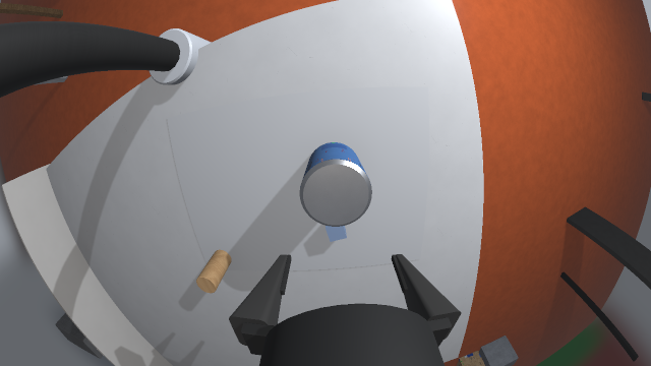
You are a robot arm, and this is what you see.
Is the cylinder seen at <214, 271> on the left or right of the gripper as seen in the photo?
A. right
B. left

B

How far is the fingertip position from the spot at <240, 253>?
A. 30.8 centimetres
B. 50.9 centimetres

A

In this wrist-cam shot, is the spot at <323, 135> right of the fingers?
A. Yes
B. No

B

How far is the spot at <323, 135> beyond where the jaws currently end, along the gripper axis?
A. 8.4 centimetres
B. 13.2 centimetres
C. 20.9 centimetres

C

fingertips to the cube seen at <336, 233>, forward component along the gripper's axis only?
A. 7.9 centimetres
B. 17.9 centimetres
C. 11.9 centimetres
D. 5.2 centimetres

B

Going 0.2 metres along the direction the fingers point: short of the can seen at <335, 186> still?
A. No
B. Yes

A

